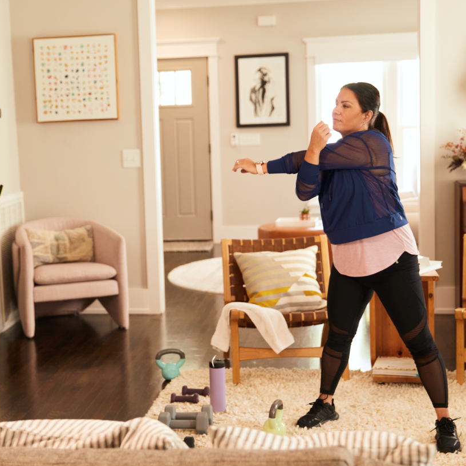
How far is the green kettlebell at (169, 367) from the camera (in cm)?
348.6
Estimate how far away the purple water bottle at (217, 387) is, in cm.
307.2
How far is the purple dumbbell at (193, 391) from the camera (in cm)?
328.1
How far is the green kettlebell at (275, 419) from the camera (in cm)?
262.9
